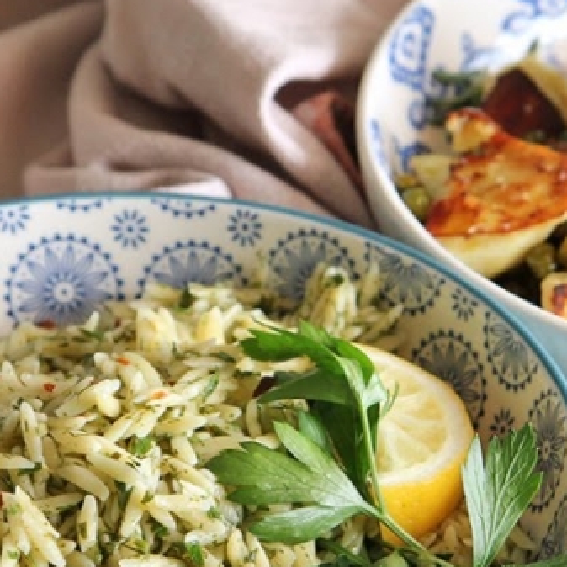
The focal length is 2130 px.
(1) How far does the lemon wedge lie from the point of view of this shot?
Solution: 59.9 centimetres
